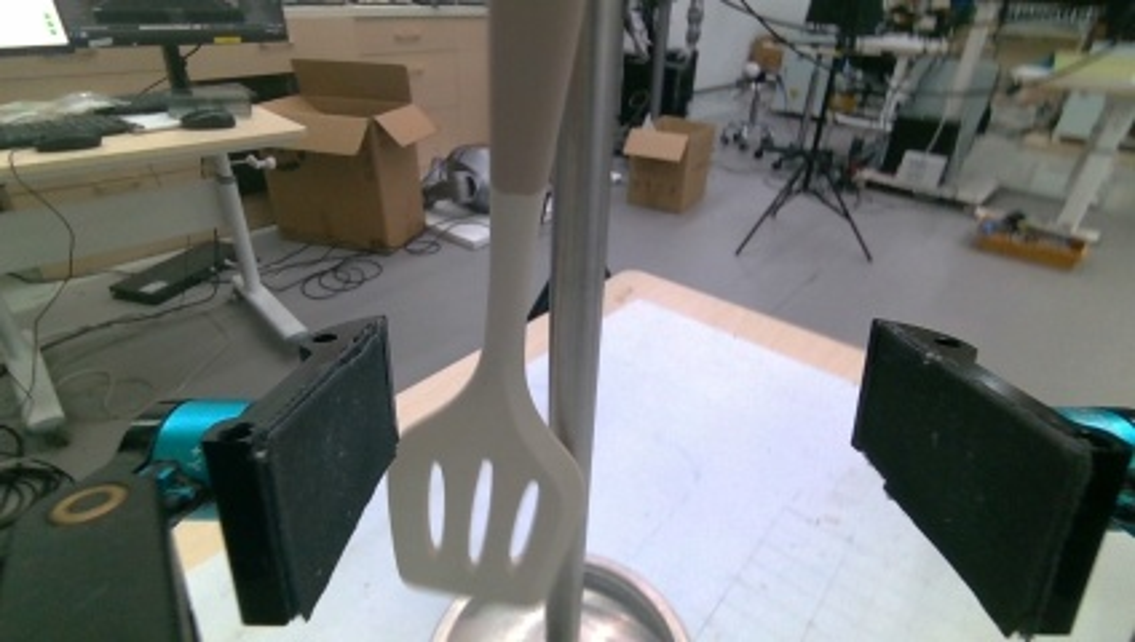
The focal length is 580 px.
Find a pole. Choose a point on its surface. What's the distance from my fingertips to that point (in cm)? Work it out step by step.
Where the fingertips would meet: at (617, 359), depth ≈ 11.4 cm
Pole: at (576, 268), depth ≈ 19.5 cm
Ahead = object depth - fingertip depth = 19.5 - 11.4 = 8.1 cm
Right of the fingertips ≈ -0.7 cm
Down from the fingertips ≈ -2.5 cm
Distance = √(ahead² + right² + down²) = √(8.1² + (-0.7)² + (-2.5)²) = 8.5 cm
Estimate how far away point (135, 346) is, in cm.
165.9
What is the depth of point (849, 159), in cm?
343.1
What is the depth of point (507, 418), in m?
0.158
